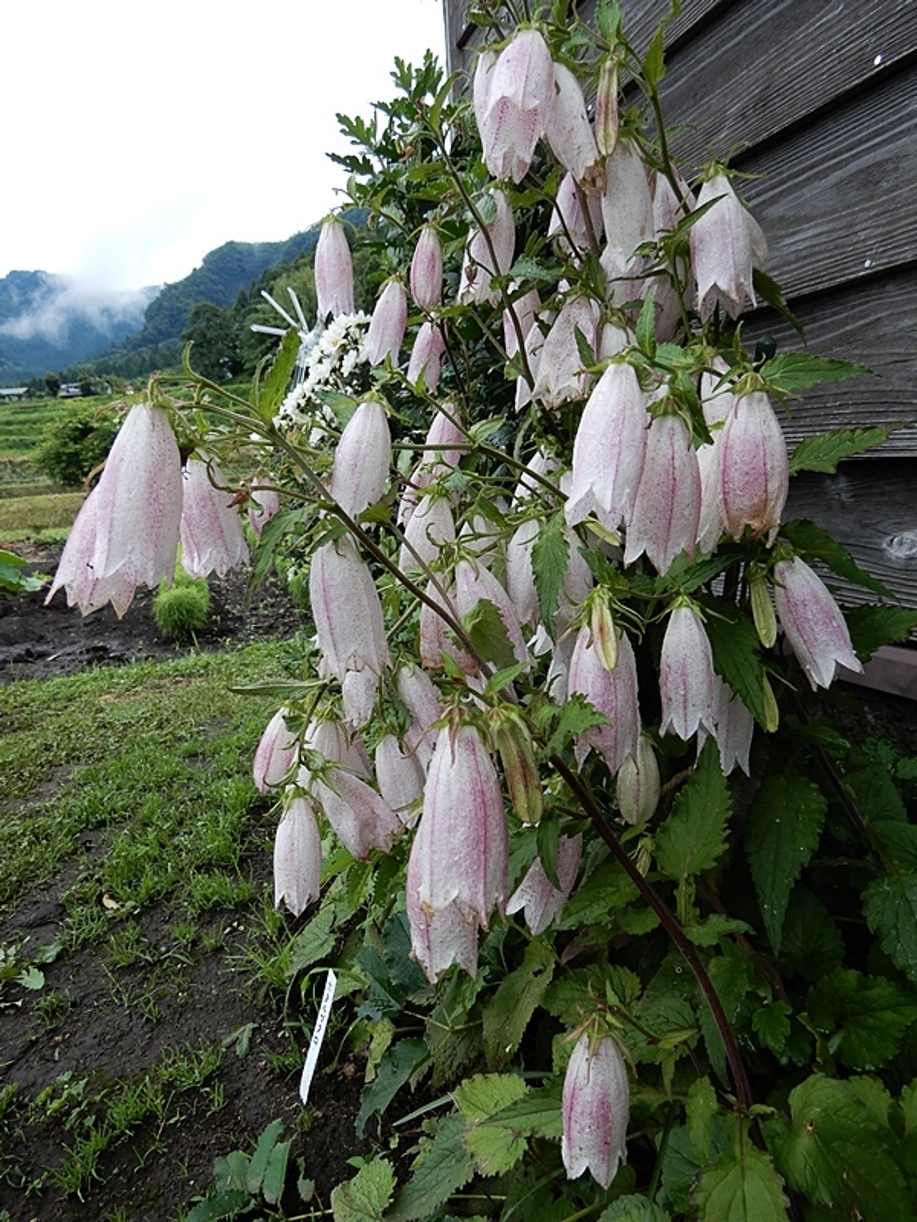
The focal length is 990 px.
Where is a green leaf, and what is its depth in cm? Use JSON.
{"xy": [781, 842], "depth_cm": 41.7}
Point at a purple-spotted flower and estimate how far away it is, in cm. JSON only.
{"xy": [595, 1109], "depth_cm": 37.3}
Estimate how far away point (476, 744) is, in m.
0.354
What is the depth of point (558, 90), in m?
0.439
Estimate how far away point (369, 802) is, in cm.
43.7
